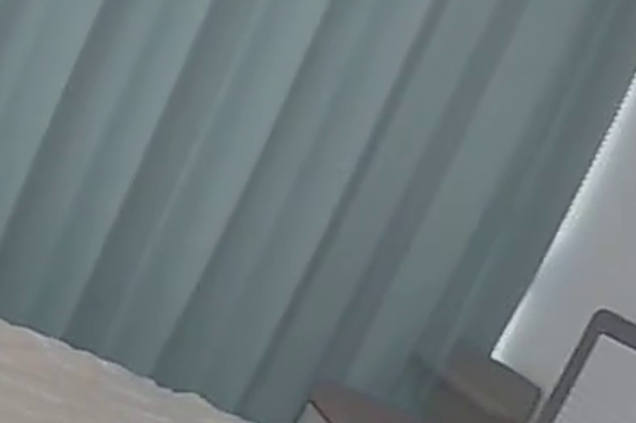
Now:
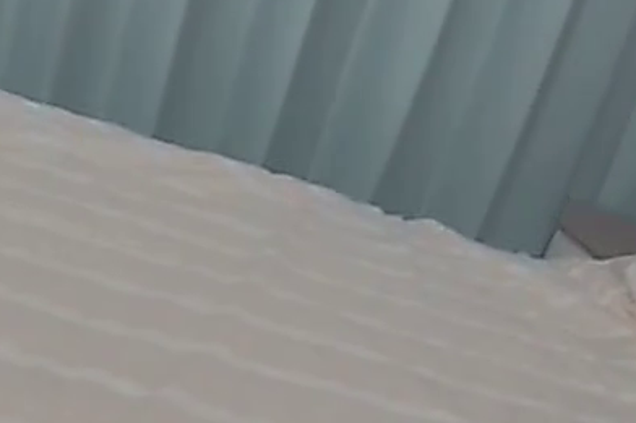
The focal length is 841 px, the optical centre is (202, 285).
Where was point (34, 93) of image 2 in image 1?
out of view
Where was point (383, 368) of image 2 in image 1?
out of view
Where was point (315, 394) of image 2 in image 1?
out of view
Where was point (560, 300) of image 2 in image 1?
out of view
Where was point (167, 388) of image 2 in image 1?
out of view
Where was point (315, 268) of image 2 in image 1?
out of view
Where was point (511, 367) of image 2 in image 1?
out of view
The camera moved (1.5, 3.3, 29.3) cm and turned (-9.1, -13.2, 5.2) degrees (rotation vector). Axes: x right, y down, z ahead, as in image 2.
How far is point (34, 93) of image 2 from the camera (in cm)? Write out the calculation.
Same point in image 1: out of view, so can't triangulate
Depth by eye ≈ 140.4 cm
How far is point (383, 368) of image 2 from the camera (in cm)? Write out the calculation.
Same point in image 1: out of view, so can't triangulate
Depth by eye ≈ 65.8 cm
